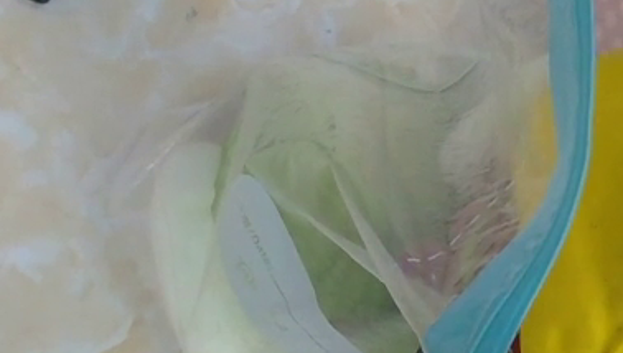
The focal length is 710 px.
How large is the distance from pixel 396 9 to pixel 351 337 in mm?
178

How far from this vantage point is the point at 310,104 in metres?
0.351

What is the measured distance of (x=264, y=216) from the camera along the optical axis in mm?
329

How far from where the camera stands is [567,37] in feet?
0.385

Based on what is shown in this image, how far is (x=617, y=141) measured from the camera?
0.140 metres

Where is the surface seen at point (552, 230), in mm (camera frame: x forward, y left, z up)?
(100, -35, -8)

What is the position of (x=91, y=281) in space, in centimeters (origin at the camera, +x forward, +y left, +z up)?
(33.7, 9.4, -4.7)

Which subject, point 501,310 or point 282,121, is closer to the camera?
point 501,310

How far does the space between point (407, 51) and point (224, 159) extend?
111 mm

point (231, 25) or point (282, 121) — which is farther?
point (231, 25)

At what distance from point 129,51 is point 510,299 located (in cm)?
29.7

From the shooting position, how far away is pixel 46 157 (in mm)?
348

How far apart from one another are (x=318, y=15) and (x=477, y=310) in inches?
11.62

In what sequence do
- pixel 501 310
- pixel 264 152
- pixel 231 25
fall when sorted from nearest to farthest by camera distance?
1. pixel 501 310
2. pixel 264 152
3. pixel 231 25

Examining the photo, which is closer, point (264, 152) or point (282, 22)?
point (264, 152)

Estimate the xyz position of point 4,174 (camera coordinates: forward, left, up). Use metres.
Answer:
(0.344, 0.130, 0.000)

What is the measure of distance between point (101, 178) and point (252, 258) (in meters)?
0.078

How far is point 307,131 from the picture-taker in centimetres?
34.4

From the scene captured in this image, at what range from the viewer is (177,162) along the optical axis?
346mm

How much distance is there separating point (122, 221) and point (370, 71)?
0.446 feet

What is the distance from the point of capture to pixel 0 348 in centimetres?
32.7

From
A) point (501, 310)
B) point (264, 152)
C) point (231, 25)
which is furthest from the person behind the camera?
point (231, 25)

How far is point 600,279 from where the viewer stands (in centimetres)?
14.0
